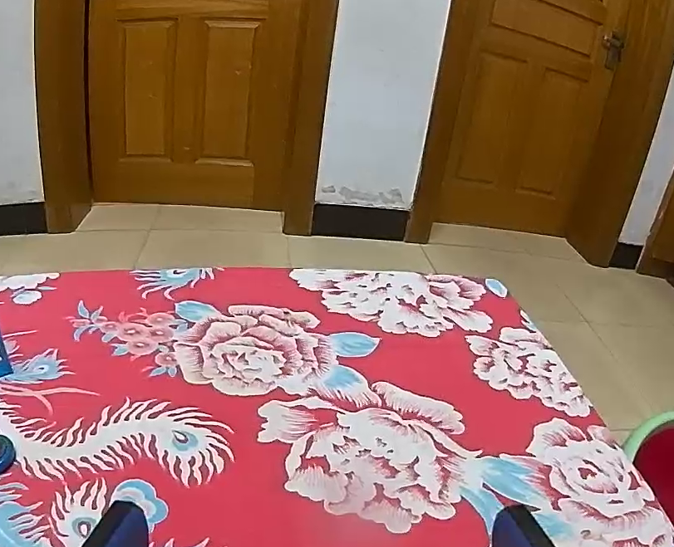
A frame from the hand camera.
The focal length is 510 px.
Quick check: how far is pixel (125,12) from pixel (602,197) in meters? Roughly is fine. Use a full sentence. Pixel (125,12) and pixel (602,197) sit about 2.1 m from each other.
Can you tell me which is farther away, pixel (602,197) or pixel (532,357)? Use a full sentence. Of pixel (602,197) and pixel (532,357), the one farther from the camera is pixel (602,197).
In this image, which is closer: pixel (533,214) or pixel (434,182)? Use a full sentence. Comparing pixel (533,214) and pixel (434,182), the smaller distance from the camera belongs to pixel (434,182).
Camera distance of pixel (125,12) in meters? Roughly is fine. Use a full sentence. Relative to the camera, pixel (125,12) sits at a depth of 1.6 m.
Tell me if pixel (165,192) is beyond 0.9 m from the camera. yes
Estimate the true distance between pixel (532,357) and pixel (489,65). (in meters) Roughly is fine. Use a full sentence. The straight-line distance between pixel (532,357) and pixel (489,65) is 1.7 m.
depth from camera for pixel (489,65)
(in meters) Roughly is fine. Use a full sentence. Judging by eye, pixel (489,65) is 1.8 m from the camera.
